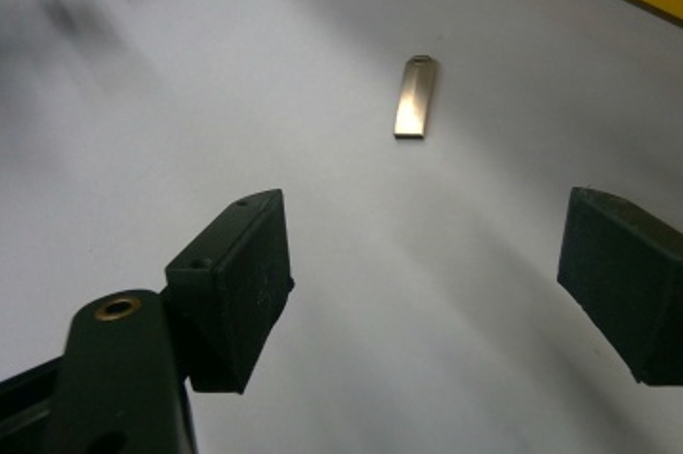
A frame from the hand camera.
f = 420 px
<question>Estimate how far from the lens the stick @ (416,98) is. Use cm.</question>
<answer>16.9 centimeters.</answer>
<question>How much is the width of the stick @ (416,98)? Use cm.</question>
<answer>1.4 centimeters.</answer>
